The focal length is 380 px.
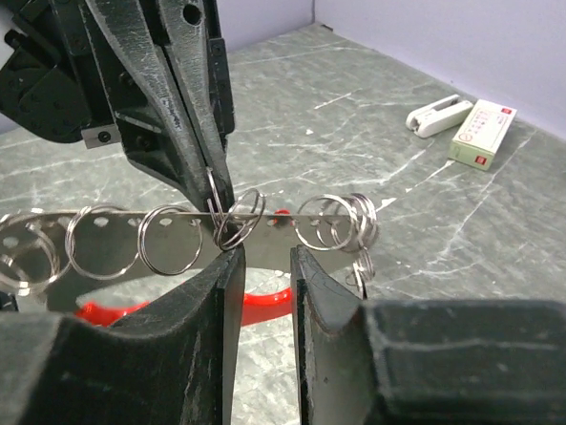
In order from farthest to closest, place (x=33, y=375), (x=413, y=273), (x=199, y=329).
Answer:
(x=413, y=273) > (x=199, y=329) > (x=33, y=375)

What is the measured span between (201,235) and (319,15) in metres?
0.871

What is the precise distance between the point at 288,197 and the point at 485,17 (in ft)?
1.397

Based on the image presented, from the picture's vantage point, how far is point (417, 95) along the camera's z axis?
635mm

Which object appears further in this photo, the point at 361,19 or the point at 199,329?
the point at 361,19

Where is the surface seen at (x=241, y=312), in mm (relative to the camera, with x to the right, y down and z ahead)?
(-15, 35, 130)

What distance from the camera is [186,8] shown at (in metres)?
0.151

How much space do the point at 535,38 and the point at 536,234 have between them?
0.301 meters

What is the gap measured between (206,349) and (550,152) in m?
0.606

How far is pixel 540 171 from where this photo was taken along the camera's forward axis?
19.61 inches

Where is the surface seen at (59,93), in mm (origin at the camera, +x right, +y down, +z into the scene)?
(-108, -58, 179)

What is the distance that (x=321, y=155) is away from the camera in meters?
0.541

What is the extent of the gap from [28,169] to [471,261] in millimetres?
617

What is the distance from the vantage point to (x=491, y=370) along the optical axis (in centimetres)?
3.1

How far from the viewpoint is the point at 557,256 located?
1.340ft

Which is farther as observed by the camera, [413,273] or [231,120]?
[413,273]

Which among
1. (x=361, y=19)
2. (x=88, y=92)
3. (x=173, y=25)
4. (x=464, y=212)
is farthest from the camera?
(x=361, y=19)

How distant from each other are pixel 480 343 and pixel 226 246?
123 mm

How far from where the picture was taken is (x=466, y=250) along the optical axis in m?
0.419

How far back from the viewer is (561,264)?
402mm

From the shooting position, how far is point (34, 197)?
511mm

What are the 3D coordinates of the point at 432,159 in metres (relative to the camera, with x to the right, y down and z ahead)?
(0.210, -0.075, 0.525)

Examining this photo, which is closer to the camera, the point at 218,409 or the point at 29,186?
the point at 218,409
